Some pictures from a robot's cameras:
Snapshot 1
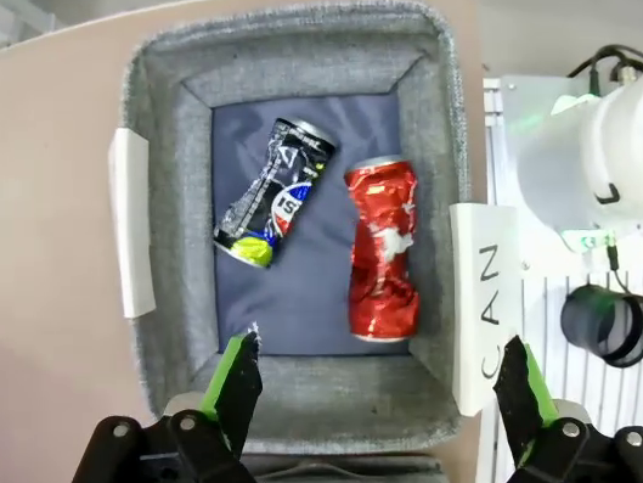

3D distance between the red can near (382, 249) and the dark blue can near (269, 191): 9.4 centimetres.
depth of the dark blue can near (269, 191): 32.5 centimetres.
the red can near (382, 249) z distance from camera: 30.7 centimetres.
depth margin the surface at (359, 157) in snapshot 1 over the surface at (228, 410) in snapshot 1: 24.0 centimetres.
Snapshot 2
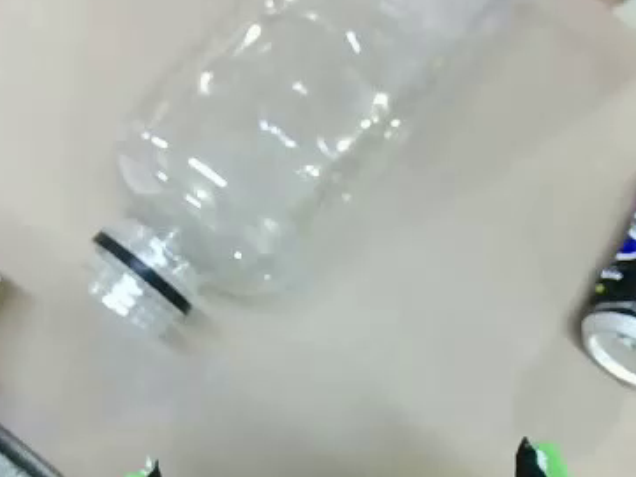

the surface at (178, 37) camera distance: 27.6 centimetres.
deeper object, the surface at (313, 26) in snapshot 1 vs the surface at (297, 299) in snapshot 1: The surface at (297, 299) in snapshot 1.
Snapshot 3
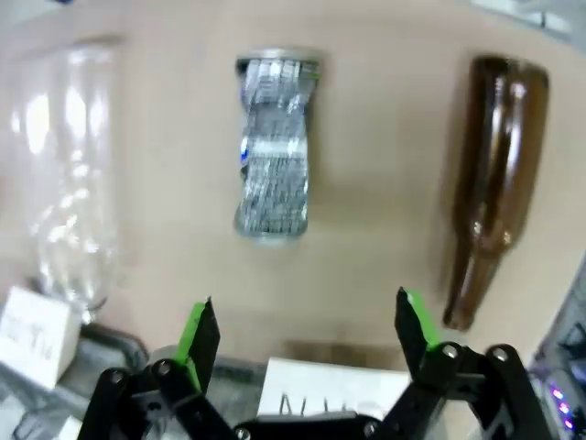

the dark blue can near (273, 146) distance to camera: 18.8 centimetres.
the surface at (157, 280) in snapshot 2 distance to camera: 20.4 centimetres.
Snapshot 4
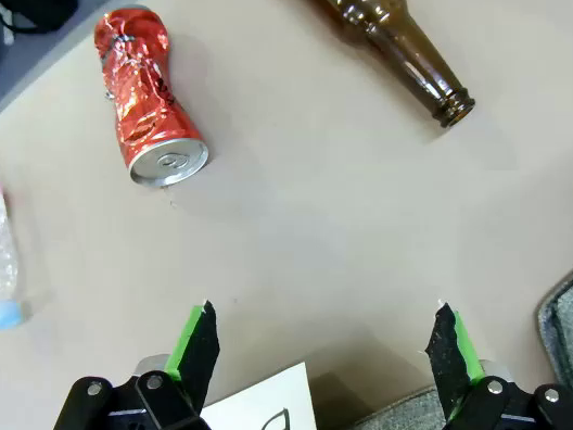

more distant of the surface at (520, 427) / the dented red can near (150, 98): The dented red can near (150, 98).
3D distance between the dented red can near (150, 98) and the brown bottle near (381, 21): 14.8 centimetres.
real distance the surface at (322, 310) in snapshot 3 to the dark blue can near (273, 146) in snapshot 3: 15.9 centimetres.
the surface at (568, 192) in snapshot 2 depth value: 28.3 centimetres.
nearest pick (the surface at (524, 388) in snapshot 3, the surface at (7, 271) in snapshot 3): The surface at (524, 388) in snapshot 3.
